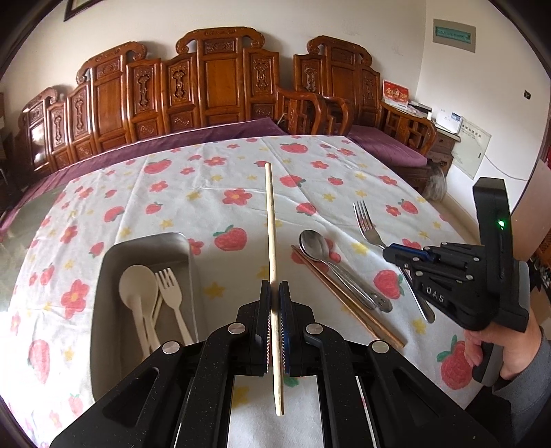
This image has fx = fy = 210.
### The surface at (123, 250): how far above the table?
Its height is 1.8 inches.

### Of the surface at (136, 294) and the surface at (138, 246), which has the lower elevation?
It's the surface at (136, 294).

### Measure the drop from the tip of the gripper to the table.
The tips are 4.3 inches up.

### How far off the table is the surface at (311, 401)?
It's 0.0 inches up.

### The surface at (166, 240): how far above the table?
It's 1.8 inches up.

